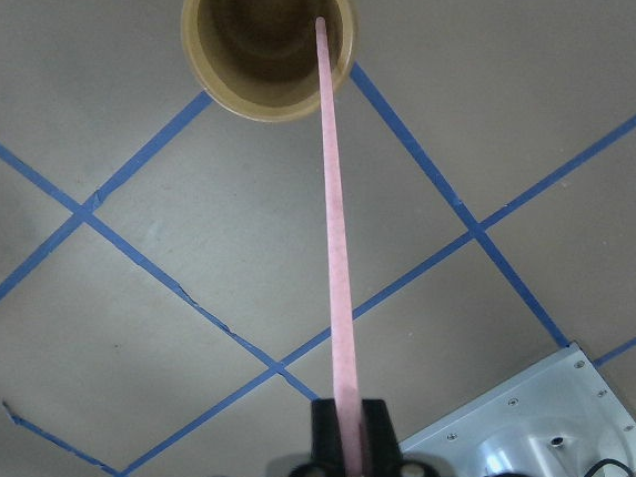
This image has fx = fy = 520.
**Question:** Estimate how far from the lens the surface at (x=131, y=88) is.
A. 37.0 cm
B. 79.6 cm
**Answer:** A.

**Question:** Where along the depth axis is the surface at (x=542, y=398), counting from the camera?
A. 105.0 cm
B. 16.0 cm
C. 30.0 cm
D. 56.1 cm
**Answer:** D.

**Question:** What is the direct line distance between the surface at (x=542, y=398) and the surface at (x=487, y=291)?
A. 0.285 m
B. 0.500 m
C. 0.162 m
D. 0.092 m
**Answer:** C.

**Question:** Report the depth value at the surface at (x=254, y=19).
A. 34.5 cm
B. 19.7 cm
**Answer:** A.

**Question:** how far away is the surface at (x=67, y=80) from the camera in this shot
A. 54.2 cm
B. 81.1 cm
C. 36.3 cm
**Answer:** C.

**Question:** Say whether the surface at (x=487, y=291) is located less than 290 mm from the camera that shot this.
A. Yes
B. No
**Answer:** B.

